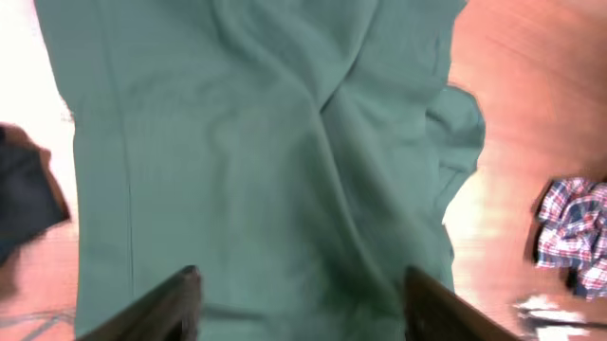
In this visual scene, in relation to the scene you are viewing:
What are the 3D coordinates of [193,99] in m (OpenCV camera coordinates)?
(-0.105, -0.068, 0.294)

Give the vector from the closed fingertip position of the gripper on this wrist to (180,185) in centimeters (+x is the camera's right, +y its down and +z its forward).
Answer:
(-11.8, -2.0, 20.2)

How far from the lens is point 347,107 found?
359mm

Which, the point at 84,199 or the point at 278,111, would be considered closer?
the point at 84,199

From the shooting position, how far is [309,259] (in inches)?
14.13

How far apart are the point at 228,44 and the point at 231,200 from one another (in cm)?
15.6

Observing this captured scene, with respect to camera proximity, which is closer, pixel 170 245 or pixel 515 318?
pixel 170 245

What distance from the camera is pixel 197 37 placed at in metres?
0.290

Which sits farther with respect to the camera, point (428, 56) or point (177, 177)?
point (428, 56)

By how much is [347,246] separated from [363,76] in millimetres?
206

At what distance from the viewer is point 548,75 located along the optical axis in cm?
49.6

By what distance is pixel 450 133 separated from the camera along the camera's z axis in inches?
16.75

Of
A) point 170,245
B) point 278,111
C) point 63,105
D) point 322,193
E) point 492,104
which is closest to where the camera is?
point 63,105

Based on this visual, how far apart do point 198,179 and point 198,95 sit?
0.082m

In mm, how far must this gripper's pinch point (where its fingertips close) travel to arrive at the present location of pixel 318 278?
286

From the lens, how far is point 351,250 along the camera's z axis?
376mm

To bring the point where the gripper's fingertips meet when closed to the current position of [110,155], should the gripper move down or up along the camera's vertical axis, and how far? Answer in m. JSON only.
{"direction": "up", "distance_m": 0.048}

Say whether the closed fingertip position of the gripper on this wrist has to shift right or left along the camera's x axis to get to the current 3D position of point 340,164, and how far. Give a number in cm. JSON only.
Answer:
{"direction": "right", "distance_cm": 4.4}

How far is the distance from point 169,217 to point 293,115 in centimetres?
16.3

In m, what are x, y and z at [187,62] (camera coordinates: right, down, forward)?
(-0.110, -0.103, 0.289)

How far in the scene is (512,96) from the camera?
1.533 feet

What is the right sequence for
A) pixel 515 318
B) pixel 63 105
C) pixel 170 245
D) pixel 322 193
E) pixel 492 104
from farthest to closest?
pixel 515 318 > pixel 492 104 > pixel 322 193 > pixel 170 245 > pixel 63 105

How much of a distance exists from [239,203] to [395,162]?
20.3 centimetres

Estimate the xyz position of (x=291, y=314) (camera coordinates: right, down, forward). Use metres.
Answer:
(-0.014, 0.166, 0.357)

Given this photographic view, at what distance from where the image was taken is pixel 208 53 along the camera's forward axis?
0.295 metres

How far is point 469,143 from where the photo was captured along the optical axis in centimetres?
44.1

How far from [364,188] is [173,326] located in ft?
1.054
